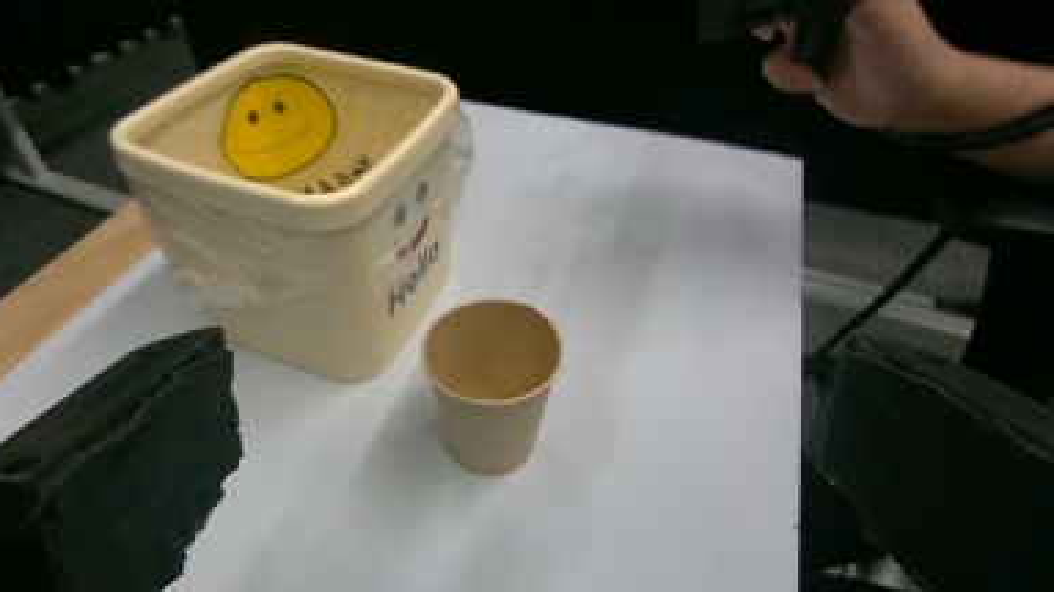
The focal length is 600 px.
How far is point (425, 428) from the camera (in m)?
0.369
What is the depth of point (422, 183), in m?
0.357
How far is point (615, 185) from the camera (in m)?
0.549
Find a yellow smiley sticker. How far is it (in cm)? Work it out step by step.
Pixel: (282, 117)
Edge pixels: (235, 166), (315, 86)
Size in the image = sqrt((315 - 235)^2 + (166 - 86)^2) = 113 px
True size: about 8.0 cm
Distance from the camera = focal length * true size / size in the image = 600 * 8.0 / 113 = 42.5 cm
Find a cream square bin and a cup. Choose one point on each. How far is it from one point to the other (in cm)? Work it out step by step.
Cream square bin: pixel (306, 251), depth: about 30.7 cm
Cup: pixel (493, 351), depth: about 35.4 cm
Offset in the image plane: about 11.2 cm
Depth offset = 35.4 - 30.7 = 4.7 cm
Straight-line distance = sqrt(offset in the image plane^2 + depth offset^2) = sqrt(11.2^2 + 4.7^2) = 12.1 cm
